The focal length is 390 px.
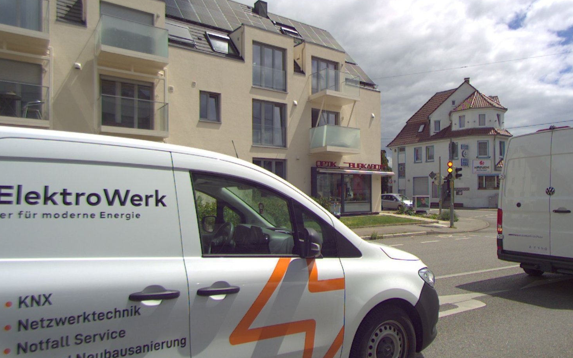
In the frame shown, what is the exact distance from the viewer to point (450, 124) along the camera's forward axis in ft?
139

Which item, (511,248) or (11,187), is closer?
(11,187)

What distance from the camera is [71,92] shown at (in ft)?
48.5

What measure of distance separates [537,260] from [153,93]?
1482cm

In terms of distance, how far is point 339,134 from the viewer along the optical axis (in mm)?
20125

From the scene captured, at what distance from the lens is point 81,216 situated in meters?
2.01

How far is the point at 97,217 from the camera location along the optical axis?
204cm

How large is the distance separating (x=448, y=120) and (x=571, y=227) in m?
41.1

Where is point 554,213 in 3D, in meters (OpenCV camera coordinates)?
(4.22, 0.53, 5.86)

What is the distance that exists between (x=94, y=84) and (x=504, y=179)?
47.3 feet

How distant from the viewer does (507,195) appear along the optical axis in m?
6.57

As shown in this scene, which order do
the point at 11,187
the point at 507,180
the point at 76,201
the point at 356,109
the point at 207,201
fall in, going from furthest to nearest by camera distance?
the point at 356,109 > the point at 507,180 > the point at 207,201 > the point at 76,201 > the point at 11,187

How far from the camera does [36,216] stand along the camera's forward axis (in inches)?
75.9

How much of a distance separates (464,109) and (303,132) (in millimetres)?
27669

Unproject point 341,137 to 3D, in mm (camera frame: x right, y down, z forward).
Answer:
(2975, -2138, 20642)

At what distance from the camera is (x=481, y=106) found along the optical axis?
4011 centimetres

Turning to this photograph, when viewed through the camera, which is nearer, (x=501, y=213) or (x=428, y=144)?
(x=501, y=213)

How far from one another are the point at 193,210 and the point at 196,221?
0.24 ft

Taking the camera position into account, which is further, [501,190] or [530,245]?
[501,190]

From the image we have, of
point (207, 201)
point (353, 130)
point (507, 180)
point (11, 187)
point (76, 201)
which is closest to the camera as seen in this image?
point (11, 187)

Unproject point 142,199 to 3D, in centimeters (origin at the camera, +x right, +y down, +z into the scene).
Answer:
(-79, 11, 217)

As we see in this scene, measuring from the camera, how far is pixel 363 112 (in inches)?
910

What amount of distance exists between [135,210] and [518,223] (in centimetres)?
636
